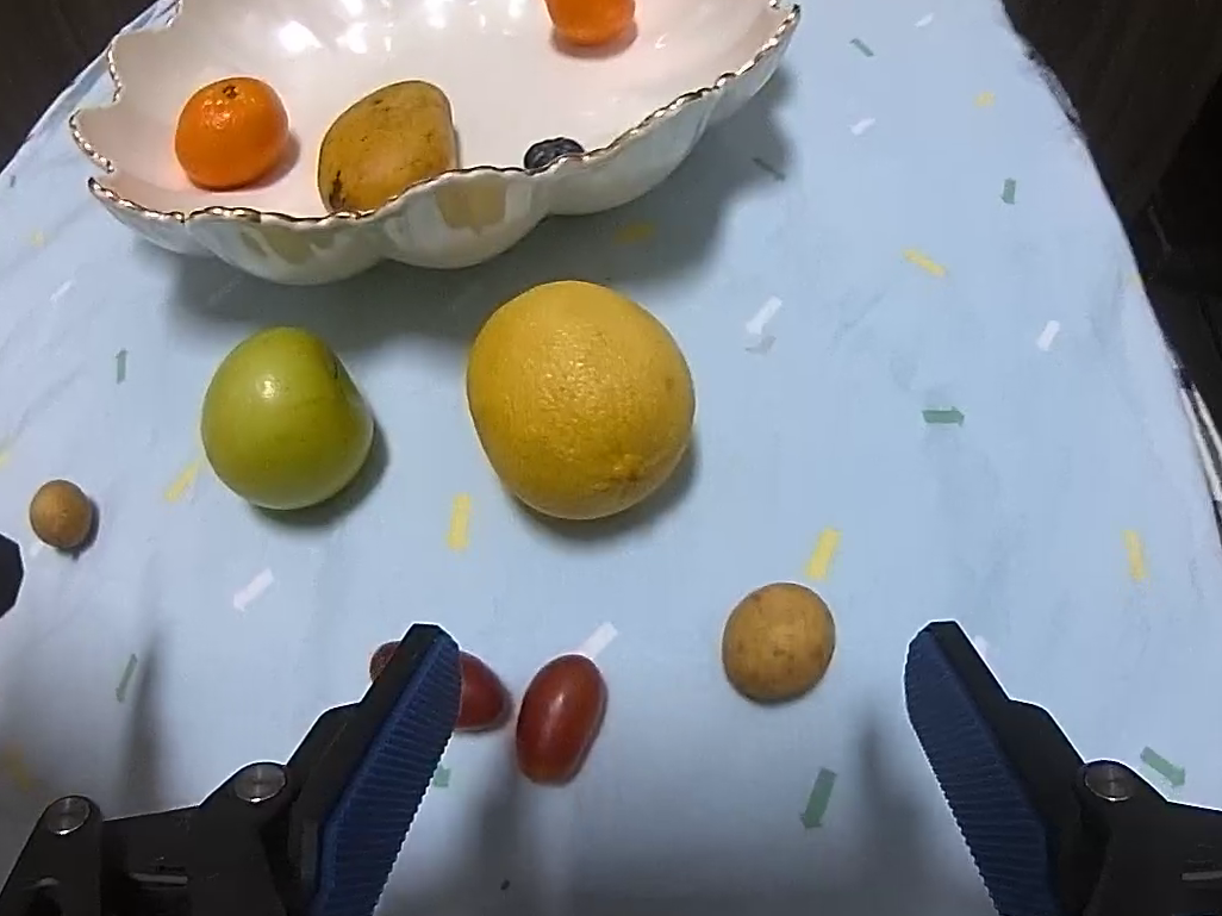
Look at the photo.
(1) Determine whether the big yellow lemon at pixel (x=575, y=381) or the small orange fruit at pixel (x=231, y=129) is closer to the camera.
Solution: big yellow lemon
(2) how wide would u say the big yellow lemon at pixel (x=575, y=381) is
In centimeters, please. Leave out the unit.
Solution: 5
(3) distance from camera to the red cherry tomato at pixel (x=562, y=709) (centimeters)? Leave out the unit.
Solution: 16
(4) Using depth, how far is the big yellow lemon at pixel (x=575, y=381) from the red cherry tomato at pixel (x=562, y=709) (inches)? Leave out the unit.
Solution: 3
